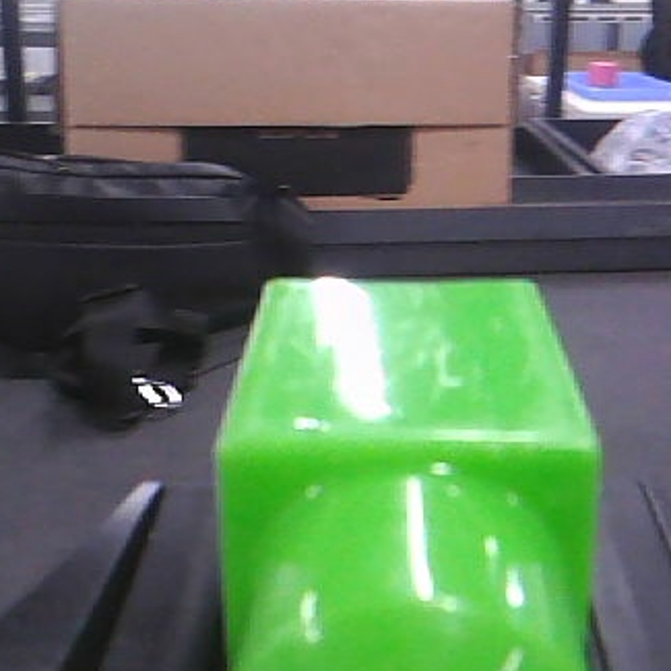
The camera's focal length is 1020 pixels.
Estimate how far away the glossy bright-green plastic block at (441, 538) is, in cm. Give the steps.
True size ≈ 3.2 cm
Edges: (221, 538), (593, 538)
Apparent size = 593 − 221 = 372 px
Distance from the camera = focal length × true size ÷ apparent size = 1020 × 3.2 ÷ 372 = 8.8 cm
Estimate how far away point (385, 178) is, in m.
1.05
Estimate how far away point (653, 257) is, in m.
1.09
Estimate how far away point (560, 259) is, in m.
1.08
